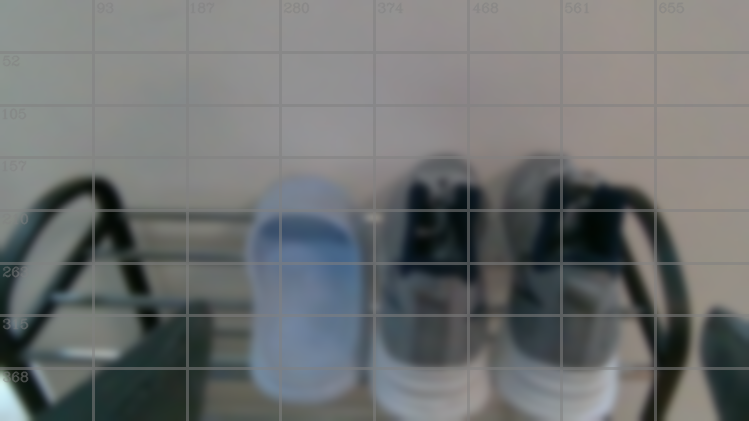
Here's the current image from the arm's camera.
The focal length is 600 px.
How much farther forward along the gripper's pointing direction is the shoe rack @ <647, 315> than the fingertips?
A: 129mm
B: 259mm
B: 259mm
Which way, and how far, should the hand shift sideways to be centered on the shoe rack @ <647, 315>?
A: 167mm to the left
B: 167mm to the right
B: 167mm to the right
